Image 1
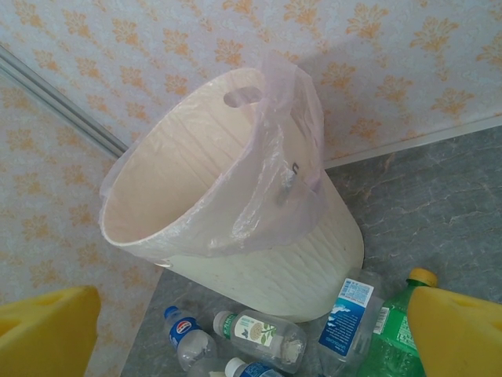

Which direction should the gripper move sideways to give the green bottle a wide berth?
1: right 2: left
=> 2
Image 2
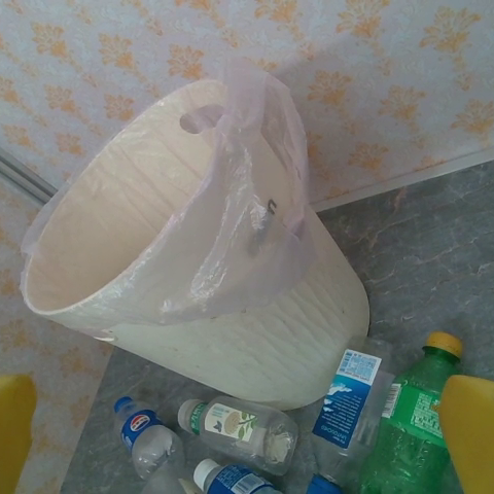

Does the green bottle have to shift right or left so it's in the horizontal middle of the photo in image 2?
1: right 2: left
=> 2
